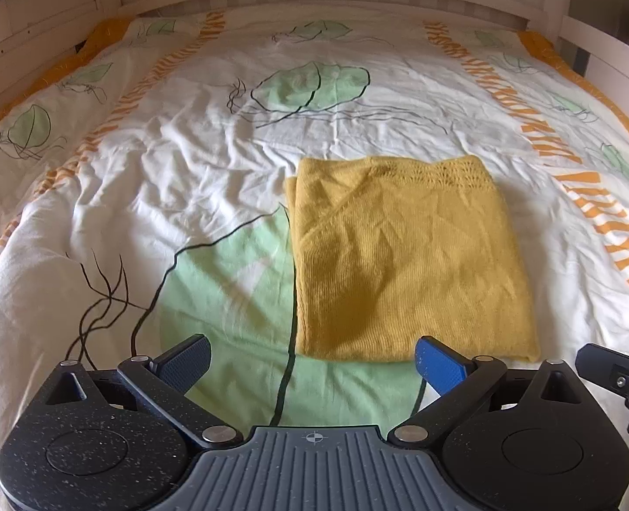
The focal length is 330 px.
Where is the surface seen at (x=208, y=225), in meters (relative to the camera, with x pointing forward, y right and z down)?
(0.308, -0.104, -0.030)

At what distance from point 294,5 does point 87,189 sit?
3.544 feet

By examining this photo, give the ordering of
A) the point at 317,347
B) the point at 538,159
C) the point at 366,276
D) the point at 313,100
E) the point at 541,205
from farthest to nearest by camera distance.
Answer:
the point at 313,100 → the point at 538,159 → the point at 541,205 → the point at 366,276 → the point at 317,347

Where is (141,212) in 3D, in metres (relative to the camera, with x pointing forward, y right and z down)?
(0.323, -0.191, -0.049)

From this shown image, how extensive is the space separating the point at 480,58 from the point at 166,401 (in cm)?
101.3

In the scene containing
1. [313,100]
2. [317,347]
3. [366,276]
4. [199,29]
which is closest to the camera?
[317,347]

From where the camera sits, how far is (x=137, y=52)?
71.6cm

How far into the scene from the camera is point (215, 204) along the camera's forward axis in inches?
12.88

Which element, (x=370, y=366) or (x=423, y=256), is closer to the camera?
(x=370, y=366)

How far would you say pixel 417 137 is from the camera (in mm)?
403

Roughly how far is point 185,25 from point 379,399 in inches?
53.42

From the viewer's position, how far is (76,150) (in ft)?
1.50

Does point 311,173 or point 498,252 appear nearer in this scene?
point 498,252

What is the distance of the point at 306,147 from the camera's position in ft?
1.28

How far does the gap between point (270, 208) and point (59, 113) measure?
0.65 metres

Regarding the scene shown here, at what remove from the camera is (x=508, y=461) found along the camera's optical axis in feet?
0.15

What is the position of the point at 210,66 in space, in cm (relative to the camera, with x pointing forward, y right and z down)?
(67.6, -25.4, -46.7)

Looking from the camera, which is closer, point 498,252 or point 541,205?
point 498,252

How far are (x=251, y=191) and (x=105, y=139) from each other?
0.36 meters

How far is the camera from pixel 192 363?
11.4 cm

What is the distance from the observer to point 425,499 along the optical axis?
0.04 meters

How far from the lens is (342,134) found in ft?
1.34

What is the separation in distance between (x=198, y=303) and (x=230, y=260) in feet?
0.16
